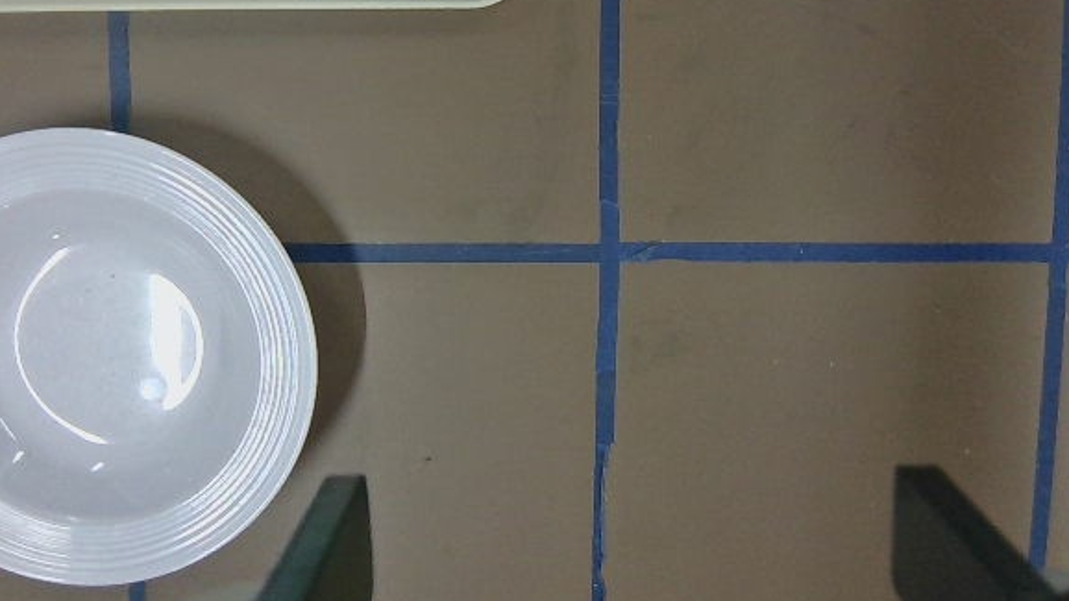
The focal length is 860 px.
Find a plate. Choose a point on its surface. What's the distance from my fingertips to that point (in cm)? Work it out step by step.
Where the fingertips would meet: pixel (625, 489), depth ≈ 16.0 cm
Plate: pixel (117, 355), depth ≈ 43.3 cm
Ahead = object depth - fingertip depth = 43.3 - 16.0 = 27.3 cm
Right of the fingertips ≈ -23.6 cm
Down from the fingertips ≈ 3.1 cm
Total distance = √(ahead² + right² + down²) = √(27.3² + (-23.6)² + 3.1²) = 36.2 cm
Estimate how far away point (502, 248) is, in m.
0.440
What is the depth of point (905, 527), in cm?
14.2
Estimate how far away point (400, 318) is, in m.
0.441
